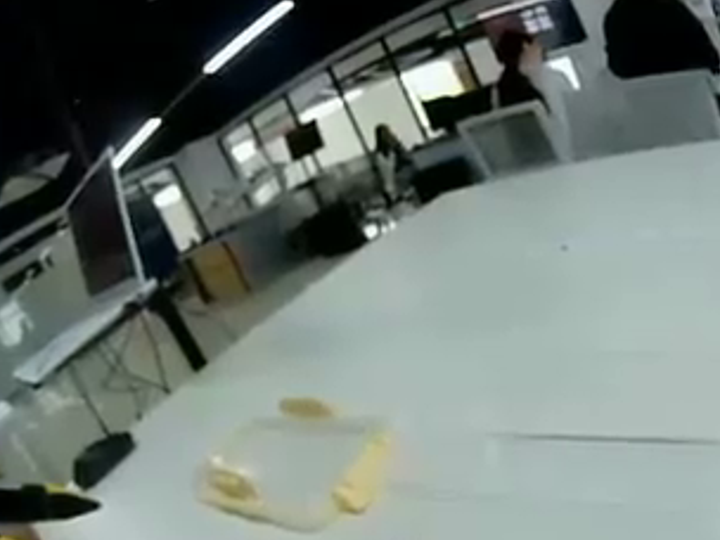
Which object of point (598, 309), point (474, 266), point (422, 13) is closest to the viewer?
point (598, 309)

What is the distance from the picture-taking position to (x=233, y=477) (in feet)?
1.084

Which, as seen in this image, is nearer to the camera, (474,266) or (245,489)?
(245,489)

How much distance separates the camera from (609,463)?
23.9cm

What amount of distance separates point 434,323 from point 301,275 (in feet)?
14.822

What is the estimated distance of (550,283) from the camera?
0.507 meters

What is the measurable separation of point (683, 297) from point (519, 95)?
7.238 ft

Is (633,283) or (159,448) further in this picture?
(159,448)

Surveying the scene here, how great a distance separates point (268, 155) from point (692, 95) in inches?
207.16

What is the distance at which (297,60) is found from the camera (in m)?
5.666

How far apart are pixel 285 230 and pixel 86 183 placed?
4636mm

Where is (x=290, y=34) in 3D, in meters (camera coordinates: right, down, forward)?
(-0.834, -2.907, 5.597)

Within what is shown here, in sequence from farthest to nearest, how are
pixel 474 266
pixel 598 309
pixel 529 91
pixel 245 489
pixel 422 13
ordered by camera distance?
pixel 422 13 > pixel 529 91 > pixel 474 266 > pixel 598 309 > pixel 245 489

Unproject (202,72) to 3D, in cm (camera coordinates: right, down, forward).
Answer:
(-165.2, -219.1, 493.0)

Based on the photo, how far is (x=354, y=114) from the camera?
5.722 m

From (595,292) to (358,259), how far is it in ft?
1.971

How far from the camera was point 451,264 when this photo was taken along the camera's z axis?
0.722 m

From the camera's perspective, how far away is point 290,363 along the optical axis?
60.8cm

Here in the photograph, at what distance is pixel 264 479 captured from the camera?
0.368 m

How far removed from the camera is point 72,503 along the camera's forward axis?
0.308 meters

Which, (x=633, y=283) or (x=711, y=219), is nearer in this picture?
(x=633, y=283)

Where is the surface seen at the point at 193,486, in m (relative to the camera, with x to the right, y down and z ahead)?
(-0.156, 0.192, 0.410)

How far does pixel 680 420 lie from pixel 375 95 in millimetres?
5836
